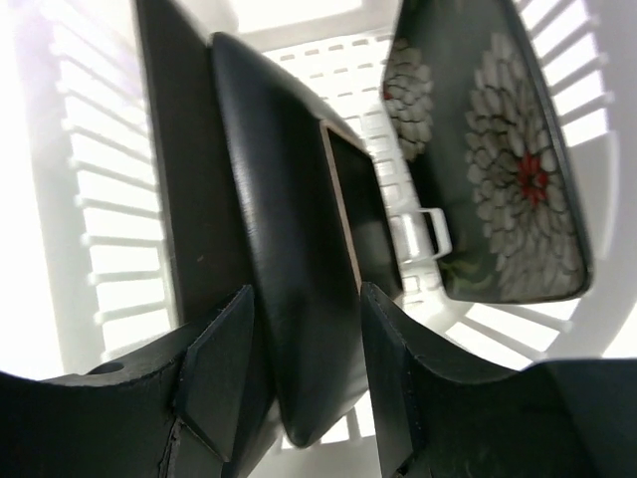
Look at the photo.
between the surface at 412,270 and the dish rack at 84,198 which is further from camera the surface at 412,270
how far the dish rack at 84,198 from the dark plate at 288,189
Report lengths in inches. around 5.2 inches
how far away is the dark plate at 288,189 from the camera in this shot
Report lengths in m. around 0.163 meters
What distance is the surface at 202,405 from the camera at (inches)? around 3.4 inches
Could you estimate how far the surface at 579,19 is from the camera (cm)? around 22.5 centimeters
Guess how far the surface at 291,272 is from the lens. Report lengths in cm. around 15.7 centimeters
